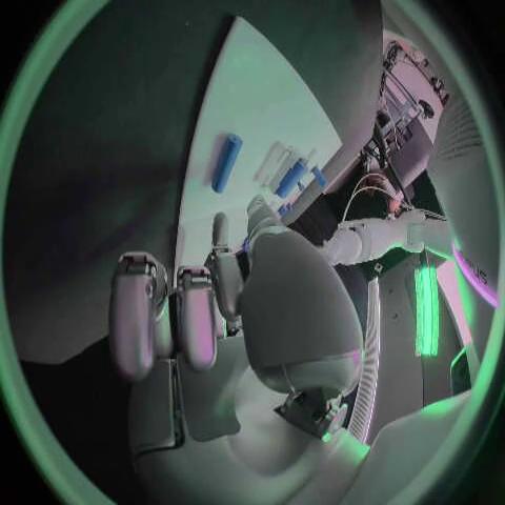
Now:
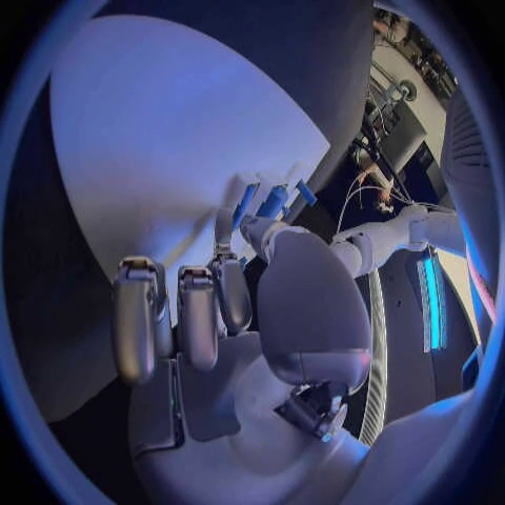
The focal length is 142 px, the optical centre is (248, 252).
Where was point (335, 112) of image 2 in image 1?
[347, 115]
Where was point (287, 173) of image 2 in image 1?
[308, 154]
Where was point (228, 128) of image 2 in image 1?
[282, 109]
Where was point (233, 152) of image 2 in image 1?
[280, 124]
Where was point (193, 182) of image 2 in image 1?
[257, 134]
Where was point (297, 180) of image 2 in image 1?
[313, 164]
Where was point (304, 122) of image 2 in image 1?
[323, 118]
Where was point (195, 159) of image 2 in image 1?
[263, 120]
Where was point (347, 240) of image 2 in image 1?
[350, 228]
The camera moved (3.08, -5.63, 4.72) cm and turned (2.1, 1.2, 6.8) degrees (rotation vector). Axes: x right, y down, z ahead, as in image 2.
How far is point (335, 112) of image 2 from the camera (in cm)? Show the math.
In image 1: (347, 115)
Lens distortion: too large to triangulate
Depth by eye: about 15.2 cm
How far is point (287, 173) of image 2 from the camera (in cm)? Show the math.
In image 1: (308, 154)
Lens distortion: too large to triangulate
Depth by eye: about 18.3 cm
